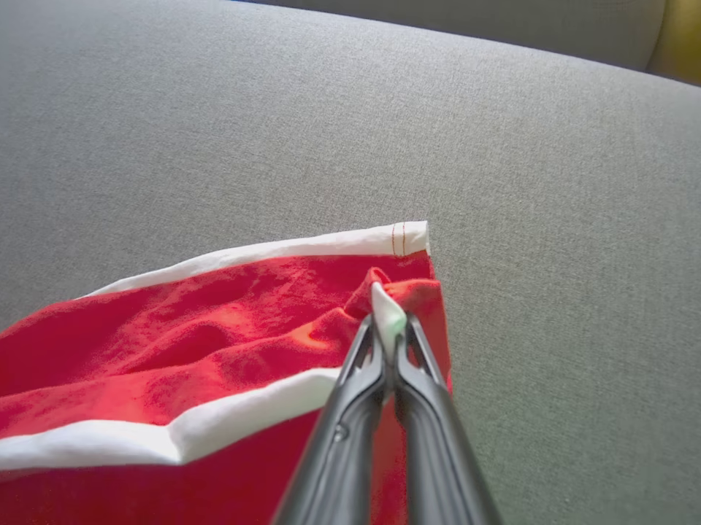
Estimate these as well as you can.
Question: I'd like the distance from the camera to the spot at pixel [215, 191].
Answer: 24.1 cm.

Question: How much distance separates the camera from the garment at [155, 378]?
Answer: 16.1 cm.

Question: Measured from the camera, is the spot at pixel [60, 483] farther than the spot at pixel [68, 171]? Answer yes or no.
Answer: No.

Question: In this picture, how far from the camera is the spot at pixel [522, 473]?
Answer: 16.8 cm.

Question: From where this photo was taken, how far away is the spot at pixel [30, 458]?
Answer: 15.4 cm.

